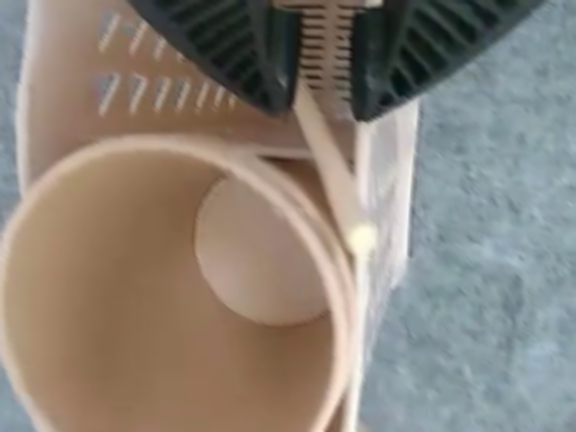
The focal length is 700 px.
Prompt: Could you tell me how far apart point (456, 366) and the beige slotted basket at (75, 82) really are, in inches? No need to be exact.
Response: 8 inches

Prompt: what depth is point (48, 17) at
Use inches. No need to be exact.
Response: 6 inches

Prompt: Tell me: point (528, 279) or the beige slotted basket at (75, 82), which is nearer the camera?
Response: the beige slotted basket at (75, 82)

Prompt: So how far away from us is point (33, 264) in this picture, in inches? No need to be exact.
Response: 6 inches

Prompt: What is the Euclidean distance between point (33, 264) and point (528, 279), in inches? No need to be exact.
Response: 8 inches

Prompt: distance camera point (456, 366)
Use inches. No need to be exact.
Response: 12 inches

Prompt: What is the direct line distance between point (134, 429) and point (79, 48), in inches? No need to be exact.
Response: 4 inches

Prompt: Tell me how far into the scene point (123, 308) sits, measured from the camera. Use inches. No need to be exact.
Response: 7 inches

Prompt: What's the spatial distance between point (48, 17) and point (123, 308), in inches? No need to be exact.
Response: 3 inches

